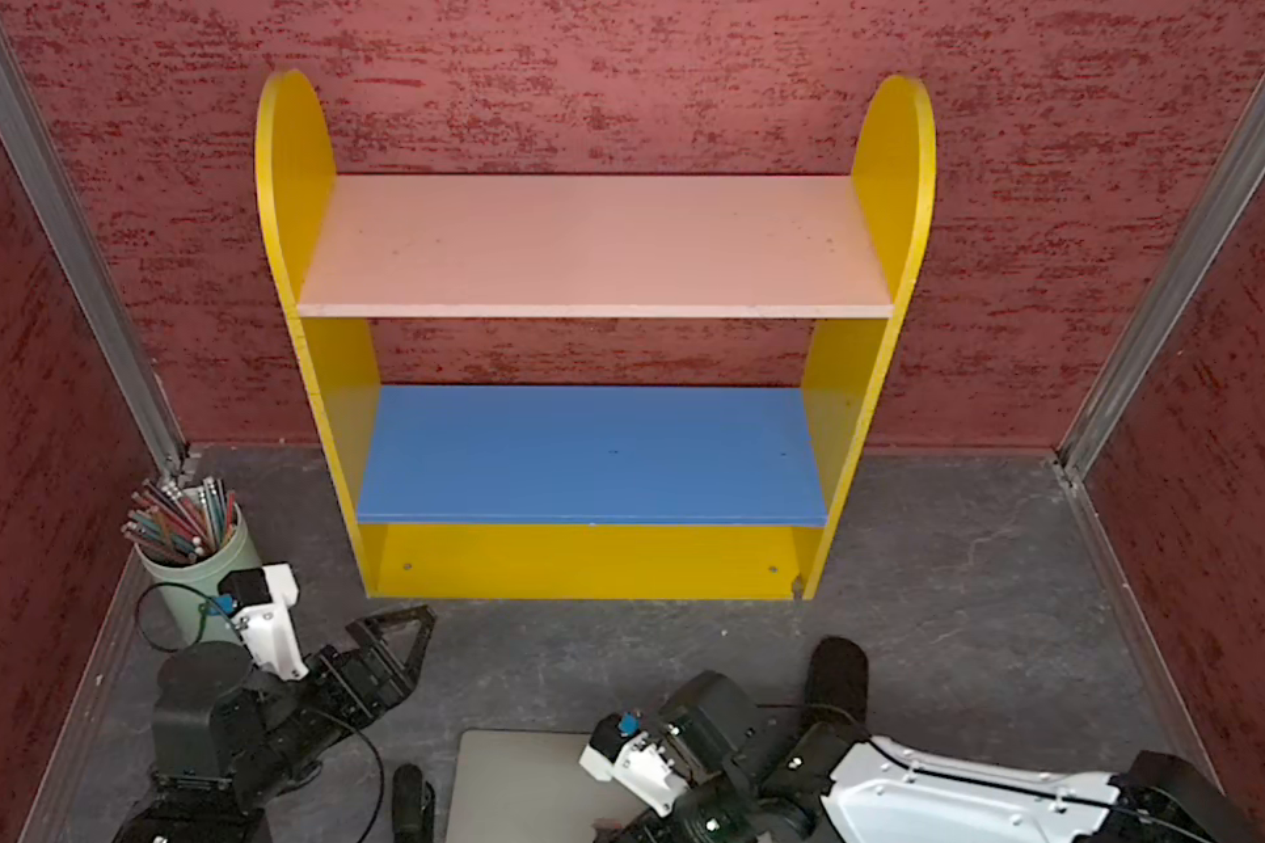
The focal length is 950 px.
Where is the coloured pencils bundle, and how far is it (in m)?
(184, 522), 0.985 m
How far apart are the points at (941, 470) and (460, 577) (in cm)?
63.4
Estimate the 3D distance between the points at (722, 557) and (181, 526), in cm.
59.3
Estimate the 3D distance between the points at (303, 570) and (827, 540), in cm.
59.7
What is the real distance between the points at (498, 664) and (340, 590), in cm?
20.9
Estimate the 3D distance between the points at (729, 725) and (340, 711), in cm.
28.5
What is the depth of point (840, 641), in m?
1.043
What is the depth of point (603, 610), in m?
1.075
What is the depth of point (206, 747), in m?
0.565
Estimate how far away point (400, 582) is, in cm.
108.9
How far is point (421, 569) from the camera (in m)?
1.100
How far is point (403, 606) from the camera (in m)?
1.079
